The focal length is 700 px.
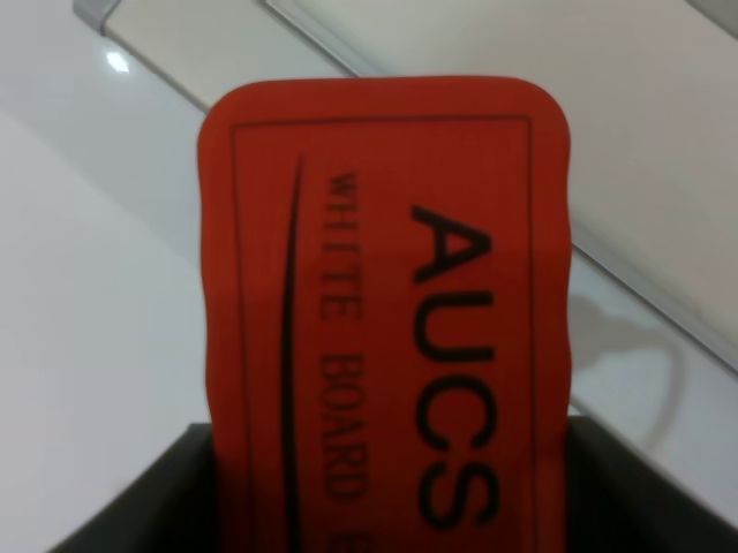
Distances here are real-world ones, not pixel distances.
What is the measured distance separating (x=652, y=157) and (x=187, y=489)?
229 millimetres

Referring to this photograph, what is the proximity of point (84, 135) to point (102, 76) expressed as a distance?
0.02 metres

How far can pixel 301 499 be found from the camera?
99 mm

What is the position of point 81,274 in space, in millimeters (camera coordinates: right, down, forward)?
(-109, -1, 265)

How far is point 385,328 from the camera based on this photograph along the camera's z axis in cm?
9.8

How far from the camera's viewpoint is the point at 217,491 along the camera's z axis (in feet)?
0.32

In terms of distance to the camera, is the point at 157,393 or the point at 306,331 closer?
the point at 306,331

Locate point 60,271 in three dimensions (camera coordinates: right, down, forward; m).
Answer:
(-0.116, -0.002, 0.265)

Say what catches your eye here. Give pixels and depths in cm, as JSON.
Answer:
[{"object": "board", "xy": [70, 289], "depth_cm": 26.5}, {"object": "eraser", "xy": [385, 323], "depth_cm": 9.8}]

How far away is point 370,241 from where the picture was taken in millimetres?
98

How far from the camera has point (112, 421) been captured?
0.872 ft

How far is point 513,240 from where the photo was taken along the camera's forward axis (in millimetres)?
98

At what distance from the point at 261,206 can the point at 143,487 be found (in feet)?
0.13

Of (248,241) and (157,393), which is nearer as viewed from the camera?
(248,241)

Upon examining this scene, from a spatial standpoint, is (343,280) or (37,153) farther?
(37,153)

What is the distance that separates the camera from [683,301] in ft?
0.86

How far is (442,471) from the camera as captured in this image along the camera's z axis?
10.0 cm

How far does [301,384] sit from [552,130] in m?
0.05
